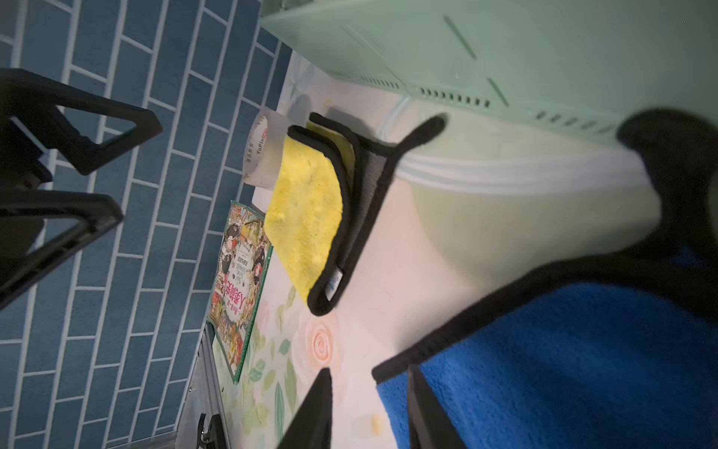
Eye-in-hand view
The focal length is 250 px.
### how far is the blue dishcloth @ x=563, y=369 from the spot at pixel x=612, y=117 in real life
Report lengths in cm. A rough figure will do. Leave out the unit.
8

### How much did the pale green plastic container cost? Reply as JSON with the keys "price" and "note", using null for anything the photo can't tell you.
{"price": null, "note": "The photo does not show what the container cost."}

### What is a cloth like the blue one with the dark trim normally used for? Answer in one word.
Cleaning

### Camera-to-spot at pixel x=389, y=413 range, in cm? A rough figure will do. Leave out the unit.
14

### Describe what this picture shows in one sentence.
A tilted view shows yellow and blue cloths with dark edging on a floral-patterned surface, with a pale green plastic container, a colourful book or package, a blue tiled wall and dark gripper parts at the edges.

